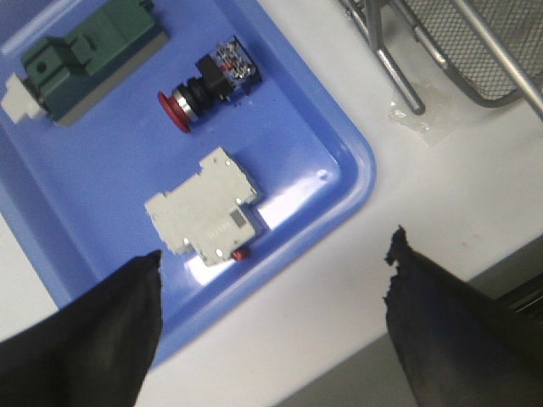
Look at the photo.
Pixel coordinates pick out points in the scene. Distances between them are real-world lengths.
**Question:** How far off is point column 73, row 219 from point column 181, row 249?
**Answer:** 0.117 m

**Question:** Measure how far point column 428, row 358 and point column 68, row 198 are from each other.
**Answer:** 0.338 m

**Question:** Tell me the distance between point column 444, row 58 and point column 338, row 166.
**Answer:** 0.107 m

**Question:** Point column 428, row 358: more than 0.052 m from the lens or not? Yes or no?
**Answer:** yes

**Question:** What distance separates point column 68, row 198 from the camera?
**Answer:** 0.358 m

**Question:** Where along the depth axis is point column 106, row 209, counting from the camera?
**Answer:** 0.352 m

